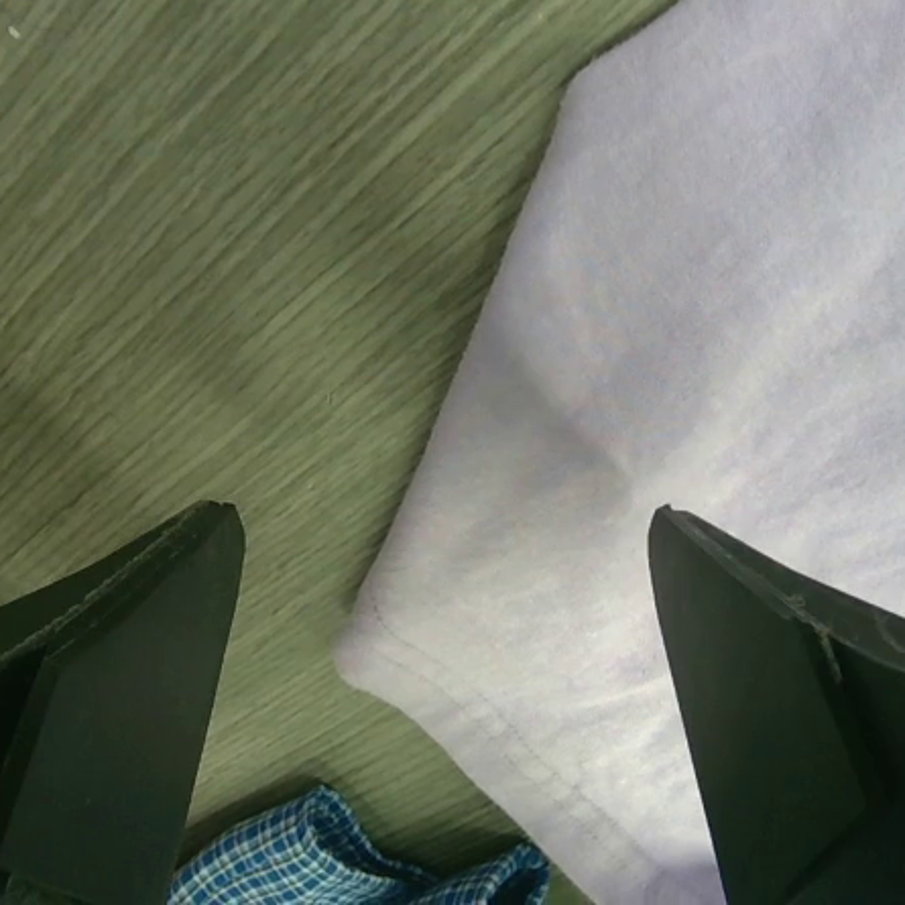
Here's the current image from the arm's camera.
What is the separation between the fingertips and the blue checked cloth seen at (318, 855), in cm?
About 12.3 cm
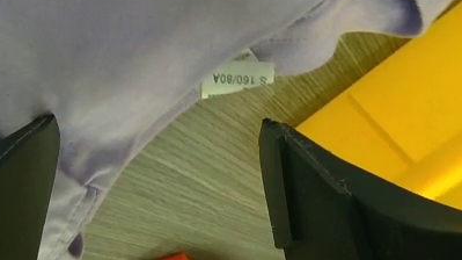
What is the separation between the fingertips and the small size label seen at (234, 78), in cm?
About 3.1 cm
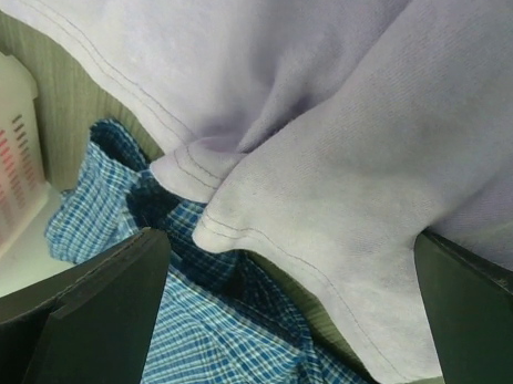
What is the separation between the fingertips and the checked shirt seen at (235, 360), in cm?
About 10.8 cm
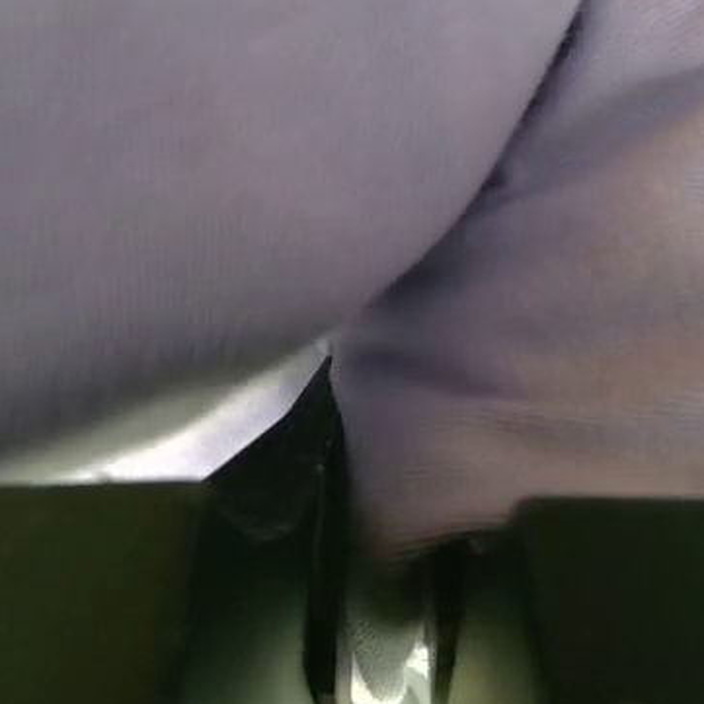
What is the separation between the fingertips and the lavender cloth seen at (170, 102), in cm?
About 6.9 cm
